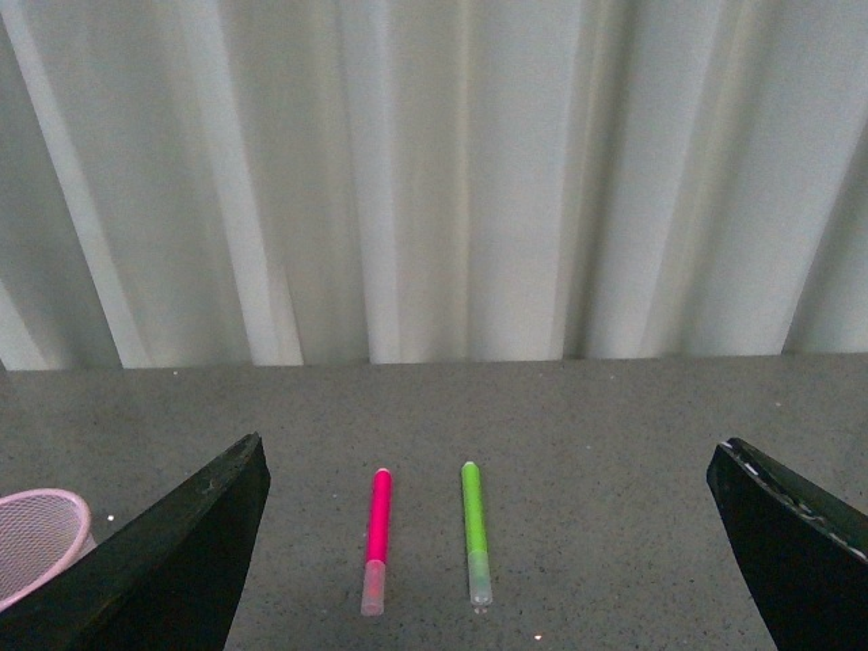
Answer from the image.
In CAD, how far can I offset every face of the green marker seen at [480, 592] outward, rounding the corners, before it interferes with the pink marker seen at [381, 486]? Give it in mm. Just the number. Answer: 61
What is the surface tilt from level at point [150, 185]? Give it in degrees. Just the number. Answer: 84
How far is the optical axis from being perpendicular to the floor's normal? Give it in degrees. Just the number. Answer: 28
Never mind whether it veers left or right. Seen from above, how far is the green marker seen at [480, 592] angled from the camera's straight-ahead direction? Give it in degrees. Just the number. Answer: 0
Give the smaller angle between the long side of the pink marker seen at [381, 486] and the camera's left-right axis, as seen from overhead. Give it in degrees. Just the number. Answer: 89
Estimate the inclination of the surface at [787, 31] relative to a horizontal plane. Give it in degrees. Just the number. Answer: 85
